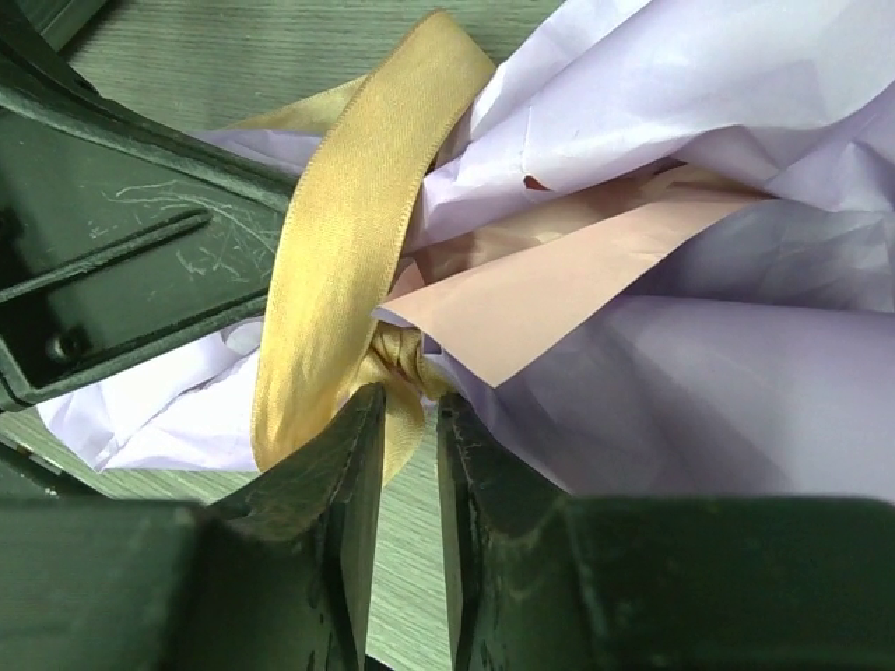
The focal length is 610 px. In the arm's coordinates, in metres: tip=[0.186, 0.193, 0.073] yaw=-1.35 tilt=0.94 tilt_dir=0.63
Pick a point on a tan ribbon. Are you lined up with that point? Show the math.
Tan ribbon: at (332, 352)
Going straight down, the gripper lands at: (412, 404)
Gap right in the image ≈ -0.006 m
Gap up in the image ≈ 0.014 m
Image right, in the arm's axes = (cos(yaw), sin(yaw)) = (cos(-1.35), sin(-1.35)) = (0.219, -0.976)
Image up, in the arm's axes = (-sin(yaw), cos(yaw)) = (0.976, 0.219)
Move = gap right × image right + gap up × image up = -0.006 × (0.219, -0.976) + 0.014 × (0.976, 0.219) = (0.012, 0.009) m
New position = tip + move = (0.186, 0.193) + (0.012, 0.009) = (0.198, 0.202) m
Distance to move = √(0.012² + 0.009²) = 0.015 m
Lined up (within 0.02 m)? 0.015 < 0.02, so yes
